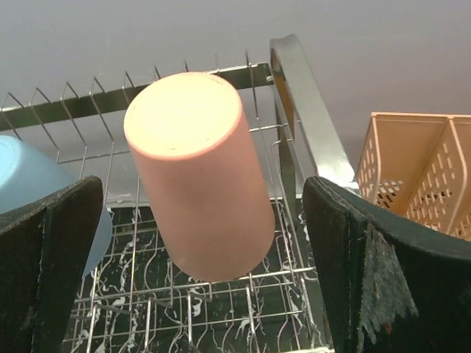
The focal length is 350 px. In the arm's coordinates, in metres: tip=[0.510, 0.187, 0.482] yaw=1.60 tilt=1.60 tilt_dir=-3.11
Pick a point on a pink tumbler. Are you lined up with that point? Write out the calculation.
Pink tumbler: pixel (186, 129)
Spot straight below the gripper: (237, 278)
Error right in the image ≈ -0.008 m
Error up in the image ≈ 0.030 m
Image right, in the arm's axes = (cos(yaw), sin(yaw)) = (cos(1.60), sin(1.60)) = (-0.029, 1.000)
Image up, in the arm's axes = (-sin(yaw), cos(yaw)) = (-1.000, -0.029)
Move = error right × image right + error up × image up = -0.008 × (-0.029, 1.000) + 0.030 × (-1.000, -0.029) = (-0.030, -0.009) m
New position = tip + move = (0.510, 0.187) + (-0.030, -0.009) = (0.480, 0.178) m
Distance to move = √((-0.030)² + (-0.009)²) = 0.031 m
Lined up (within 0.02 m)? 0.031 ≥ 0.02, so no
